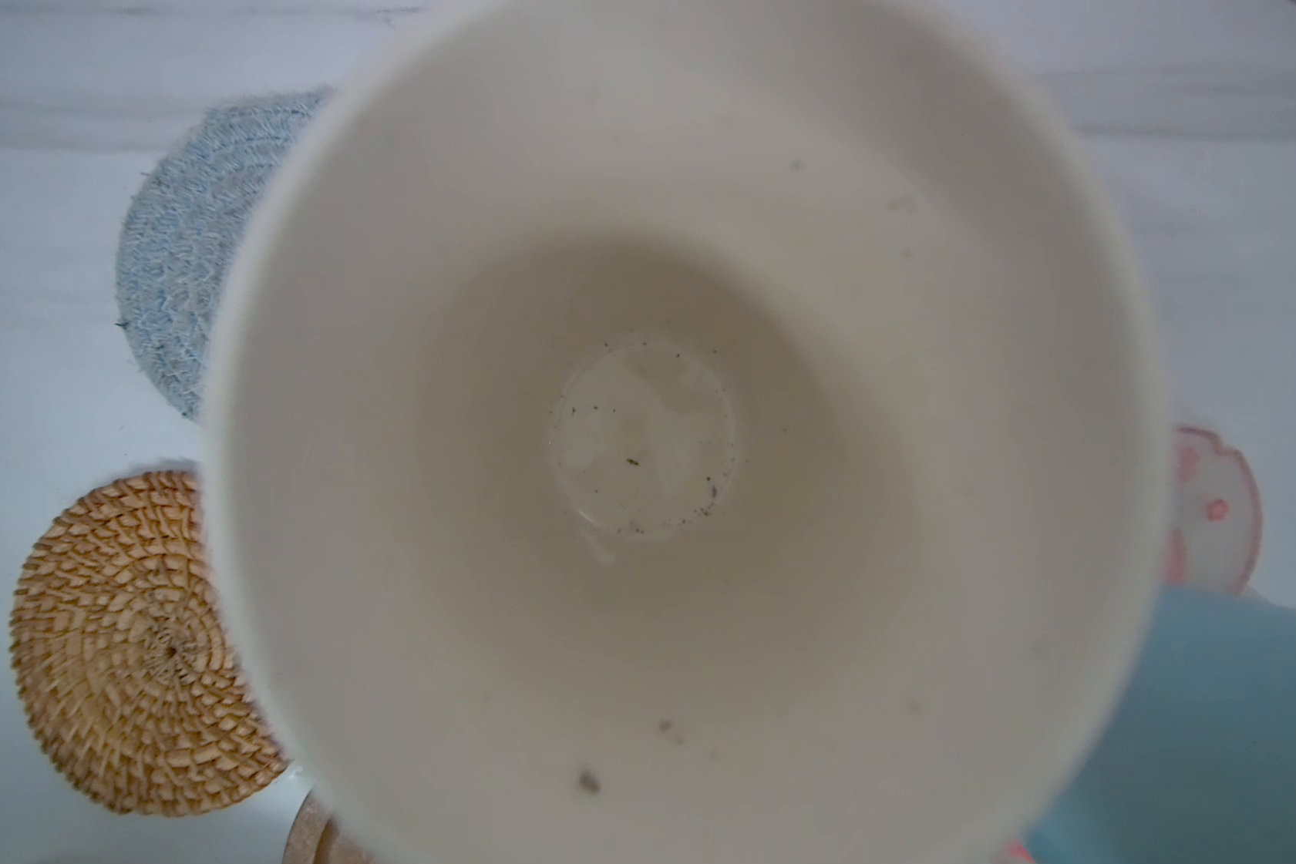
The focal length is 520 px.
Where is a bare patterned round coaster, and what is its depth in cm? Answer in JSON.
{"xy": [143, 721], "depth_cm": 17.2}
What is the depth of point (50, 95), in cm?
17.5
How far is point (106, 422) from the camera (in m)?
0.176
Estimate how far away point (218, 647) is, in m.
0.172
